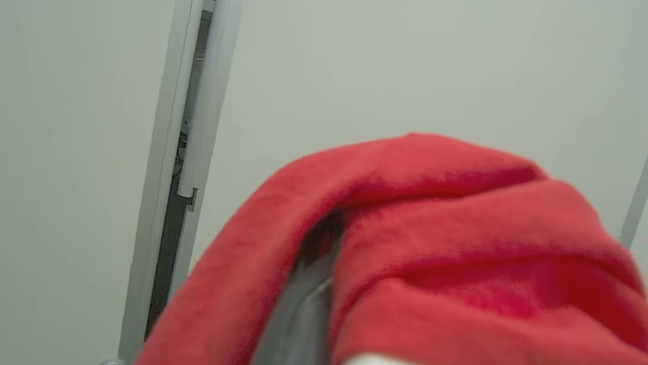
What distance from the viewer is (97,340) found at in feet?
1.880

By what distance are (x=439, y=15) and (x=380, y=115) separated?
18.1cm

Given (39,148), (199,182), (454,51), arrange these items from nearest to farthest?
1. (39,148)
2. (199,182)
3. (454,51)

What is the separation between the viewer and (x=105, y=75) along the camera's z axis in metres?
0.499

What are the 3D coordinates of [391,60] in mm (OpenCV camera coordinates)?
(104, -189, 625)

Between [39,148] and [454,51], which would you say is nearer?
[39,148]

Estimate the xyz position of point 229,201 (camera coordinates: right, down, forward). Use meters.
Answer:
(-0.136, 0.028, 0.597)

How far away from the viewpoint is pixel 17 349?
533mm

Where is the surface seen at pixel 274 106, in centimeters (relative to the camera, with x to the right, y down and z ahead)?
(-7.0, -10.8, 58.4)

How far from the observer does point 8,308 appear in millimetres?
518

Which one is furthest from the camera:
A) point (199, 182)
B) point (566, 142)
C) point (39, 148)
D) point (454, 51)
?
point (566, 142)

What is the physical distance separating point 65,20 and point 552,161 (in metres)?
0.844

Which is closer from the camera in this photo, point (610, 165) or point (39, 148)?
point (39, 148)

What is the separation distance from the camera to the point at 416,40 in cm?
63.0

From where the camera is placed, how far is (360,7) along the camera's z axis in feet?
1.923

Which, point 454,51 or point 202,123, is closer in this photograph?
point 202,123

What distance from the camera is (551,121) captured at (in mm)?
776

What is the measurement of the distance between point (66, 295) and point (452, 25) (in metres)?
0.681

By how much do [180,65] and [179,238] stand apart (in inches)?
9.29

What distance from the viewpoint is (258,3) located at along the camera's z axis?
1.768 feet

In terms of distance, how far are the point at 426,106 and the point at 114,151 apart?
0.465 metres

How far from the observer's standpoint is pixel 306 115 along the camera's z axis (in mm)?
604

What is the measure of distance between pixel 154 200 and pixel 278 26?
0.288 m
